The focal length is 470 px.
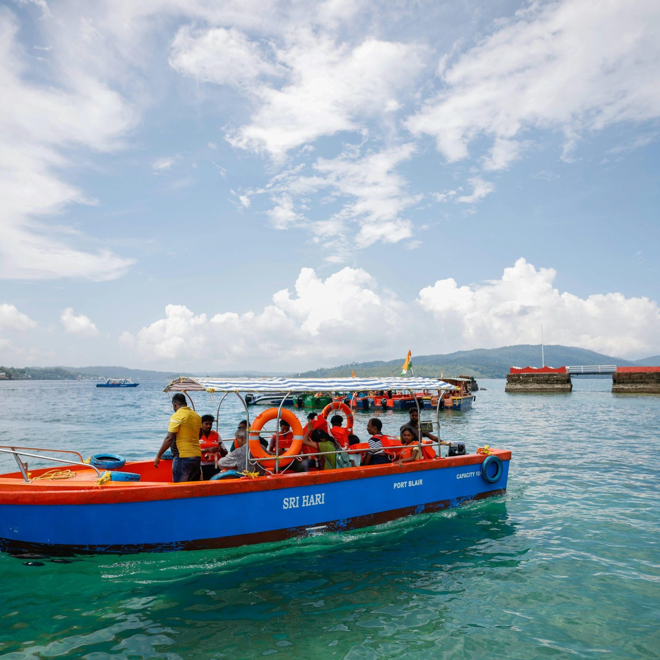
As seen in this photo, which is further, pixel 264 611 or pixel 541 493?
pixel 541 493

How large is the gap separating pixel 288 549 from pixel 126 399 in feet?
223

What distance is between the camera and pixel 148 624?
560 cm

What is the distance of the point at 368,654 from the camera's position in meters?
5.06

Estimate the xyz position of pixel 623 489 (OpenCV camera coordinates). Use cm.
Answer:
(724, 398, 1171)

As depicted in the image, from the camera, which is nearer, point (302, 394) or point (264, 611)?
point (264, 611)

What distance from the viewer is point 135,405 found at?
53.9 m

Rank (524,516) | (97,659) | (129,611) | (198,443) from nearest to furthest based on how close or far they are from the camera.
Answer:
1. (97,659)
2. (129,611)
3. (198,443)
4. (524,516)

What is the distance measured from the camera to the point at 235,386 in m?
7.63

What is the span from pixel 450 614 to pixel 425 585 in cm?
79

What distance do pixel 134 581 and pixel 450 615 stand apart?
170 inches

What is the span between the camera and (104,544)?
6.58 meters

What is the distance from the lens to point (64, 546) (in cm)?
651

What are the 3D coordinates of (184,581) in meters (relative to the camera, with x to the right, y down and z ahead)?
(-2.06, 3.56, 6.62)

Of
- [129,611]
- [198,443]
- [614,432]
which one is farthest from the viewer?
[614,432]

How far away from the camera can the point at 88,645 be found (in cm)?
520

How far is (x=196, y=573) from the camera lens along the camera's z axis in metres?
6.83

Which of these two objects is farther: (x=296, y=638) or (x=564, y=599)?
(x=564, y=599)

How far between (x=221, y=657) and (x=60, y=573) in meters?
3.34

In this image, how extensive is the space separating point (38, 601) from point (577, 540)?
28.0 ft

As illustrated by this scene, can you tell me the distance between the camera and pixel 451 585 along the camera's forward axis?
6.78 m

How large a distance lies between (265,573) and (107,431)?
22.9 metres

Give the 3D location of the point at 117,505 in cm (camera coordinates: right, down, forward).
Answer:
(-295, 245, 651)
